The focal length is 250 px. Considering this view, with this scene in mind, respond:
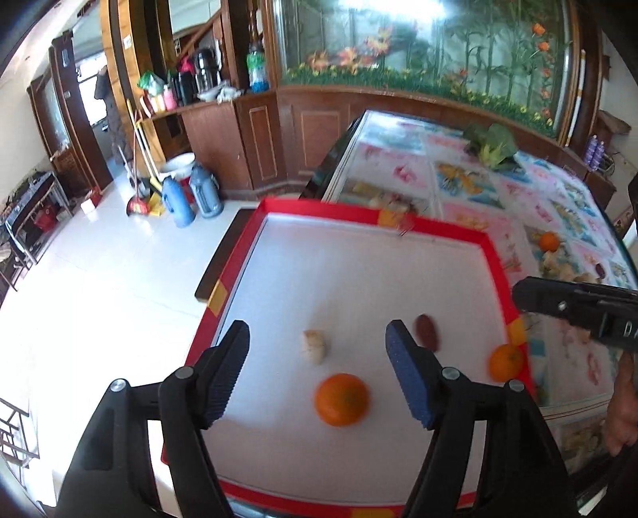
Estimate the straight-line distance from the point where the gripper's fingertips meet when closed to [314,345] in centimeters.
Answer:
4.6

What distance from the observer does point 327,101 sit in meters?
1.113

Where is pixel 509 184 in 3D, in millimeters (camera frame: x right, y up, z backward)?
(389, 158, -361)

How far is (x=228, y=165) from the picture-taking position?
139.5 centimetres

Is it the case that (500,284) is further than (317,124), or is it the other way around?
(317,124)

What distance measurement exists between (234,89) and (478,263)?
1413 millimetres

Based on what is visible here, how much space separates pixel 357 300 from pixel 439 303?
0.077 m

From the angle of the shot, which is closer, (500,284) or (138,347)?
(500,284)

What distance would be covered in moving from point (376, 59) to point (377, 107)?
0.285 metres

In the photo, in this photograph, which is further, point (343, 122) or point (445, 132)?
point (343, 122)

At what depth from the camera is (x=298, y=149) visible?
139.0 cm

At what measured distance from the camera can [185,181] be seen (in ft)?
4.491

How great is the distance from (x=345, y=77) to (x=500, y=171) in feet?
3.405

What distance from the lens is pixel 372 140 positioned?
0.444 meters

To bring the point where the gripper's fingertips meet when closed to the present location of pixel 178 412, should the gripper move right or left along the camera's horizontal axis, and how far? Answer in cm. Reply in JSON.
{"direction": "left", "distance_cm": 3.9}

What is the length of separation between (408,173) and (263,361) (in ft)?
1.153

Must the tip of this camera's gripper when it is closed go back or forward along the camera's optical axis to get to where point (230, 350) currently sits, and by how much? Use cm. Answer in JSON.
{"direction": "back", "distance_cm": 4.3}

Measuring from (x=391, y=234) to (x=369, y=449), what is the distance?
208 millimetres

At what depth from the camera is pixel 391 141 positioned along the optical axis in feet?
1.472

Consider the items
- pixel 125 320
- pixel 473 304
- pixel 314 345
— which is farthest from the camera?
pixel 125 320

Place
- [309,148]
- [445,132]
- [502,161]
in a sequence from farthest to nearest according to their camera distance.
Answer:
[309,148] → [445,132] → [502,161]

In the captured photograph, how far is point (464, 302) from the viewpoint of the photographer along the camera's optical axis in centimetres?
20.2

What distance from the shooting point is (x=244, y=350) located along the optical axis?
0.102m

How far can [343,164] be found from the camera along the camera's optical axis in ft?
1.198

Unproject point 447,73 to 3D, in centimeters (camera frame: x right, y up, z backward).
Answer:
(70.2, 100.9, -86.9)

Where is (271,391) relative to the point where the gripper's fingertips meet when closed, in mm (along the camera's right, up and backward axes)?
(-31, -57, -25)

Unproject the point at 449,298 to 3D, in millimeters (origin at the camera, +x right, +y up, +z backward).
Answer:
(125, -33, -205)
